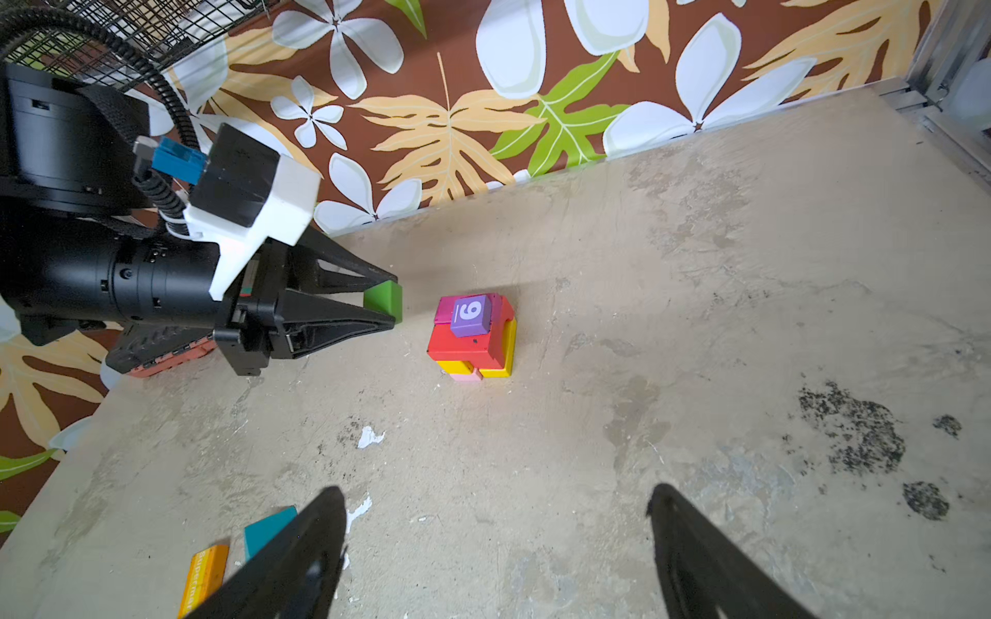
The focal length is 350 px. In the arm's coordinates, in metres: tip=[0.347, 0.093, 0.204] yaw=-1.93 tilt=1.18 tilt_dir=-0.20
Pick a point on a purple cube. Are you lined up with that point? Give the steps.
Purple cube: pixel (473, 308)
Going straight down, the gripper lands at: (593, 566)
Gap right in the picture ~ -0.059 m
Gap up in the picture ~ 0.166 m
Picture right, in the arm's axes = (cos(yaw), sin(yaw)) = (cos(-1.93), sin(-1.93)) = (-0.352, -0.936)
Picture up, in the arm's axes = (-sin(yaw), cos(yaw)) = (0.936, -0.352)
Move = gap right * picture right + gap up * picture up = -0.059 * (-0.352, -0.936) + 0.166 * (0.936, -0.352) = (0.176, -0.003) m
Target = tip + move = (0.347, 0.093) + (0.176, -0.003) = (0.523, 0.090) m
Distance to move = sqrt(0.176**2 + (-0.003)**2) = 0.176 m
Lined up (within 0.02 m)? 0.176 >= 0.02, so no
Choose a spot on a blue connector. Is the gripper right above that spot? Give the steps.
Blue connector: pixel (177, 160)
Going straight down, the gripper lands at: (593, 566)
Gap right in the picture ~ -0.122 m
Gap up in the picture ~ 0.125 m
Picture right, in the arm's axes = (cos(yaw), sin(yaw)) = (cos(-1.93), sin(-1.93)) = (-0.352, -0.936)
Picture up, in the arm's axes = (-sin(yaw), cos(yaw)) = (0.936, -0.352)
Move = gap right * picture right + gap up * picture up = -0.122 * (-0.352, -0.936) + 0.125 * (0.936, -0.352) = (0.160, 0.070) m
Target = tip + move = (0.347, 0.093) + (0.160, 0.070) = (0.507, 0.163) m
Distance to move = sqrt(0.160**2 + 0.070**2) = 0.175 m
Lined up (within 0.02 m)? 0.175 >= 0.02, so no
